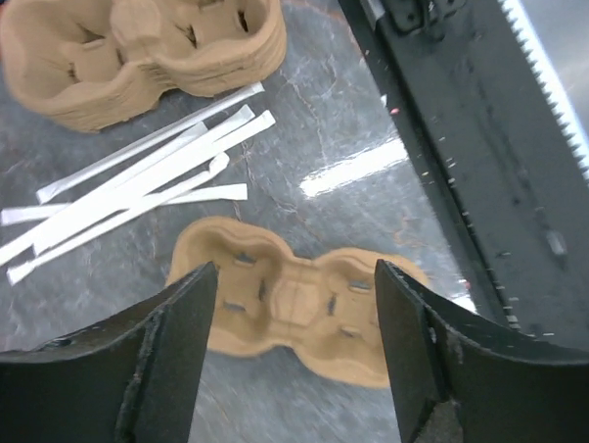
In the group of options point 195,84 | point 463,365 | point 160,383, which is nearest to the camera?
point 463,365

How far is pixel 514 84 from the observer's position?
1.150ft

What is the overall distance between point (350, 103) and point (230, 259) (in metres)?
0.18

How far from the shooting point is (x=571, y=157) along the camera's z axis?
342mm

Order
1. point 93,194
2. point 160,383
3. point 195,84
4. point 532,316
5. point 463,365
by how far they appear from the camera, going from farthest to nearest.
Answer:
point 93,194 → point 532,316 → point 195,84 → point 160,383 → point 463,365

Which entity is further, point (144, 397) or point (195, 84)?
point (195, 84)

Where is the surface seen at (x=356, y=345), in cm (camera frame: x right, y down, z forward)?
(5.3, 10.6, 32.6)

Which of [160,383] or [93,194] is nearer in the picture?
[160,383]

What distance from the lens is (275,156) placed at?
0.36m

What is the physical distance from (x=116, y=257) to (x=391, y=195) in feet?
0.87

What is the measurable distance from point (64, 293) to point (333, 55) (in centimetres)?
34.2

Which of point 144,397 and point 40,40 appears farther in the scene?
point 40,40

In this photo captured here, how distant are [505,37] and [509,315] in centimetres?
25.6

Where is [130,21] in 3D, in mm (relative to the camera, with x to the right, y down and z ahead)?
(-121, -148, 283)

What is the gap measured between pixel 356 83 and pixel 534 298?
9.97 inches

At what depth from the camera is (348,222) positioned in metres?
0.35

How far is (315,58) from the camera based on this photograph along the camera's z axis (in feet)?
1.21

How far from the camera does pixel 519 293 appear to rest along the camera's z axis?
0.34 meters

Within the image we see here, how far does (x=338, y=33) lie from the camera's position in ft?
1.21

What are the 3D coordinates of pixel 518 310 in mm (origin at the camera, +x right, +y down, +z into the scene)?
(199, 79, 336)

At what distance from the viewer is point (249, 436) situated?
0.34 meters

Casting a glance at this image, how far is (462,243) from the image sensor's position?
1.135 feet

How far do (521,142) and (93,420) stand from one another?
386 millimetres
